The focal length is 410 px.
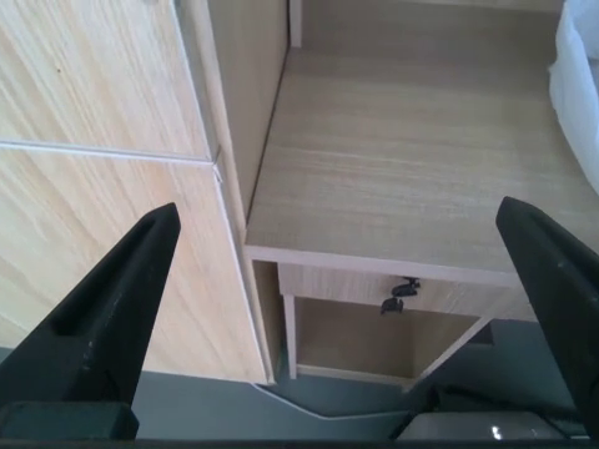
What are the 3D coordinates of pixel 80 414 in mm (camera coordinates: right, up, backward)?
(-35, -30, -64)

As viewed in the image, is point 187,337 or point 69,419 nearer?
point 69,419

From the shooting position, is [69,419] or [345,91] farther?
[345,91]

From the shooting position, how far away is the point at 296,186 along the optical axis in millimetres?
442

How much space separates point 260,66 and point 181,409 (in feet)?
2.89

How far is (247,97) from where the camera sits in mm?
364

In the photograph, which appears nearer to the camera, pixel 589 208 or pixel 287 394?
pixel 589 208

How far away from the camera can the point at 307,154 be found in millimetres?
468

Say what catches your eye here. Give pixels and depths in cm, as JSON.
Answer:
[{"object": "drawer fronts", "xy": [50, 162], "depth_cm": 33.3}]

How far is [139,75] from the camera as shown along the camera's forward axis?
0.833ft

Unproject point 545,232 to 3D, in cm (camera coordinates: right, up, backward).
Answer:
(6.8, -0.2, -11.2)

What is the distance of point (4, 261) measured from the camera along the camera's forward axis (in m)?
0.51

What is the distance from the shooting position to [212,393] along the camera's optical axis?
1.01 metres

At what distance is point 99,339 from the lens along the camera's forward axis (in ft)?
0.27

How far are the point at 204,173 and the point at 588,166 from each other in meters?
0.36

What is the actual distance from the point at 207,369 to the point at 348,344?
0.32 meters

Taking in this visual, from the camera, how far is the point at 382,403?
3.276 feet

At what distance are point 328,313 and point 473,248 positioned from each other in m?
0.62
